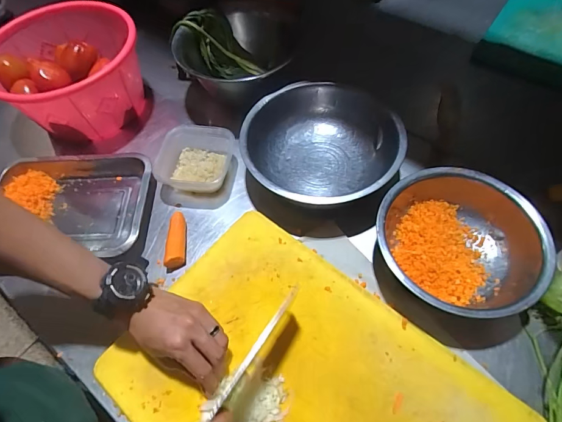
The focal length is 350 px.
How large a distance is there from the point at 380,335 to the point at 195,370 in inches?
8.76

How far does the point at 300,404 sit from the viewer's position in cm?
40.3

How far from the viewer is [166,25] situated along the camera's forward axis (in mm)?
803

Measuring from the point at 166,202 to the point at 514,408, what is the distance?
0.534 metres

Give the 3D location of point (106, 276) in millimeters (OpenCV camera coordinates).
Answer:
(-190, 71, 384)

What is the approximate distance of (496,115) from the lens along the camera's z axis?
67.7 centimetres

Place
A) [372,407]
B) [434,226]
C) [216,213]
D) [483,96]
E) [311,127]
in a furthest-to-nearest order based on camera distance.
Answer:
[483,96] > [311,127] > [216,213] > [434,226] > [372,407]

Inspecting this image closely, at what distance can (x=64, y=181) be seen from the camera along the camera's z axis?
0.592m

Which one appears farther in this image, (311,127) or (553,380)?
(311,127)

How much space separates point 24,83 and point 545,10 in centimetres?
103.2

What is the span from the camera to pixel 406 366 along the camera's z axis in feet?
1.366

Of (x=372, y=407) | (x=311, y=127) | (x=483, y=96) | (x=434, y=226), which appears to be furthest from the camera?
(x=483, y=96)

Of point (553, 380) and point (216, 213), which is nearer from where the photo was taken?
point (553, 380)

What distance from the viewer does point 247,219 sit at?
536 mm

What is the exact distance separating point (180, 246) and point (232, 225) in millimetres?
81

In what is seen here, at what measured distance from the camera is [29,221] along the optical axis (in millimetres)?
365

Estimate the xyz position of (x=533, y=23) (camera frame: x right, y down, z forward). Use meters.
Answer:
(0.525, -0.391, 0.736)

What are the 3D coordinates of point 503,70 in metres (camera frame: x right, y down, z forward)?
(0.428, -0.270, 0.680)

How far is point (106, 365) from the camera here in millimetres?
435

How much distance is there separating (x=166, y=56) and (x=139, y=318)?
0.576m

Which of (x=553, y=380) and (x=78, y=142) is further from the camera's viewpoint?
(x=78, y=142)

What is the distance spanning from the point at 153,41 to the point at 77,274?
0.609m

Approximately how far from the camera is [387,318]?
44.8 cm
